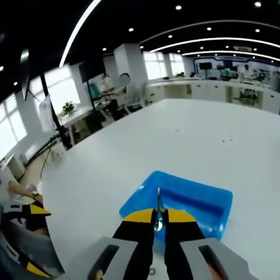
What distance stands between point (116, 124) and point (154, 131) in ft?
1.022

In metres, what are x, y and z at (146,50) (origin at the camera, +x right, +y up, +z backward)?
(0.126, 4.090, -4.549)

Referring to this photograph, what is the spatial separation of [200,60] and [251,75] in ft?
9.362

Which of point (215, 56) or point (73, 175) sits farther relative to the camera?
point (215, 56)

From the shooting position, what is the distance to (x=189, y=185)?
205 mm

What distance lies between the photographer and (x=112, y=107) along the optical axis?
2.486m

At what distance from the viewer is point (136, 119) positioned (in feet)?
2.463

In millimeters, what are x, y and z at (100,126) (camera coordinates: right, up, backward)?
(-701, 234, -2078)

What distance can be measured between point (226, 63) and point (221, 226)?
594.7 cm

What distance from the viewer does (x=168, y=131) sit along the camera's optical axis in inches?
20.50

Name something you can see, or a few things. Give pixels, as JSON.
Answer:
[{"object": "tweezers", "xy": [159, 196]}]

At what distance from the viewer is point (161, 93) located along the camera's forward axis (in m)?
3.046

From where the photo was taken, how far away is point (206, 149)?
1.134 feet

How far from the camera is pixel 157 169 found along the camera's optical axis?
33.2cm

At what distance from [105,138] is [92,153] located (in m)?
0.128

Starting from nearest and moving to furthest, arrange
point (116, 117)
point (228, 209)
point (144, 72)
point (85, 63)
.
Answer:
point (228, 209) < point (85, 63) < point (116, 117) < point (144, 72)

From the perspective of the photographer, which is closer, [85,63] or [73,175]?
[73,175]

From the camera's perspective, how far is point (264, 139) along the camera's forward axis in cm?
28.7
